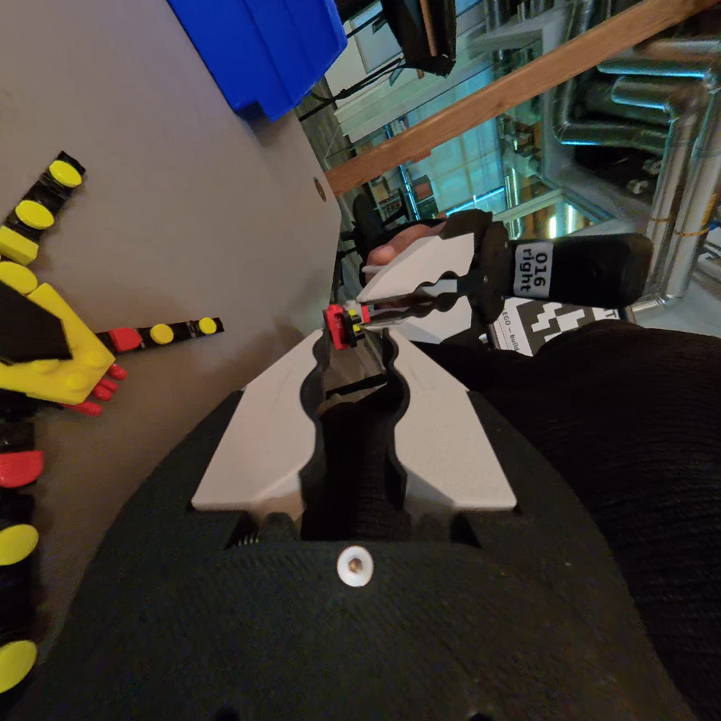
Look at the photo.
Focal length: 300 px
Q: How far into the scene is the surface at 619,300, counting from the camera?
A: 0.185m
Q: Give me the range from the camera to the surface at 255,401.
A: 0.090m
Q: Distance of the surface at 220,610 from the lens?
A: 0.045m
Q: Camera distance of the surface at 273,246?
A: 0.252m
Q: Please give distance of the surface at 255,401 from the surface at 682,448.
A: 0.235m
